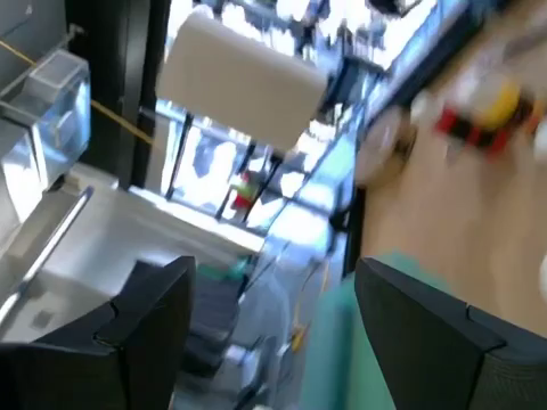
- Assess if pixel column 274, row 236 is at a larger distance from the camera than pixel column 337, row 325. (yes/no)
- yes
- Assess if pixel column 9, row 84 is at a larger distance from the camera than pixel column 500, row 283. (yes/no)
- yes
- Assess if pixel column 111, row 260 is at a larger distance from the camera than pixel column 260, row 187. (yes/no)
- yes
- Pixel column 274, row 236 is how far from pixel column 219, row 167 in m? Answer in a sentence.
- My estimate is 1.23 m.
- What's the spatial distance between pixel column 337, row 325 and pixel column 260, row 187 in m? Answer in a sentence.
- I'd say 2.15 m.
- In this photo, does pixel column 219, row 167 lie less than 9 m from the point the shot was taken from? (yes/no)
- yes
